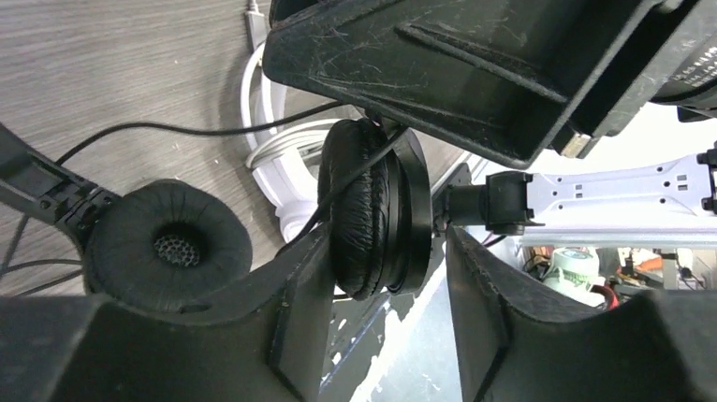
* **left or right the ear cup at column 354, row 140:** Left
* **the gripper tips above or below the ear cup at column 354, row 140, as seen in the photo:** Below
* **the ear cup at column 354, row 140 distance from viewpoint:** 139 mm
